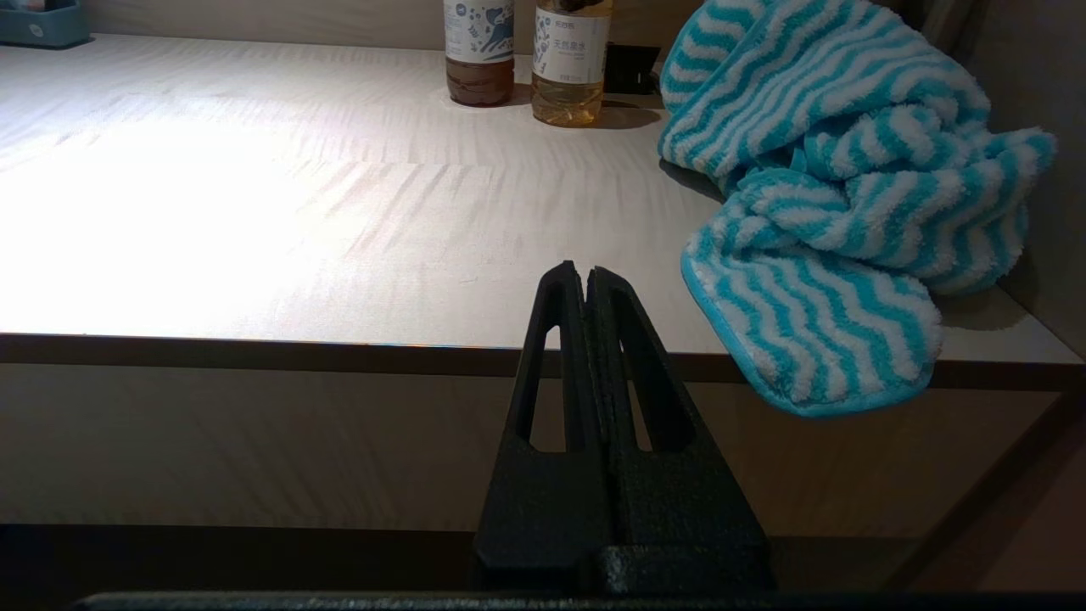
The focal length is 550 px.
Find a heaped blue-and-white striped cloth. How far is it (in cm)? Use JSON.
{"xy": [831, 115], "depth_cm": 31.1}
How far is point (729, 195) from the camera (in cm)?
38.4
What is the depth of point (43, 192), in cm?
35.3
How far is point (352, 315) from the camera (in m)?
0.28
